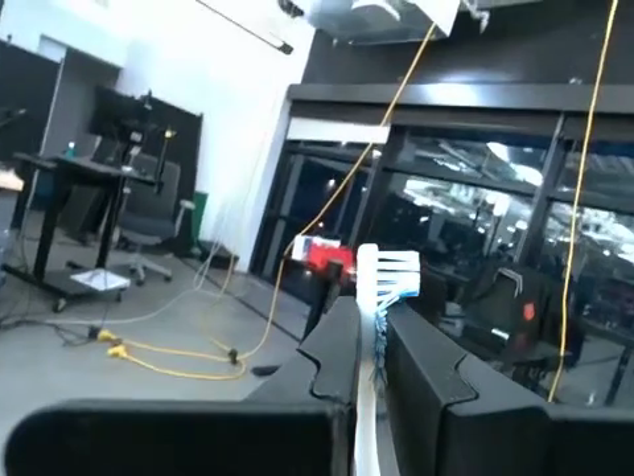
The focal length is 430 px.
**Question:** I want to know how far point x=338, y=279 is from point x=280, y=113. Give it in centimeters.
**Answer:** 331.6 centimeters.

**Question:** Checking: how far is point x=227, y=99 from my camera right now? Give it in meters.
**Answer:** 4.924 meters.

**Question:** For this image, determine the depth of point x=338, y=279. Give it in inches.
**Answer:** 94.9 inches.

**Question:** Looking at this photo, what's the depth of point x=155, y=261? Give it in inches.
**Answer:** 170.8 inches.

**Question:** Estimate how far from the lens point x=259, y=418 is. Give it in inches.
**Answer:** 1.4 inches.

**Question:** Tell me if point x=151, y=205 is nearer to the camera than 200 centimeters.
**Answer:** No.

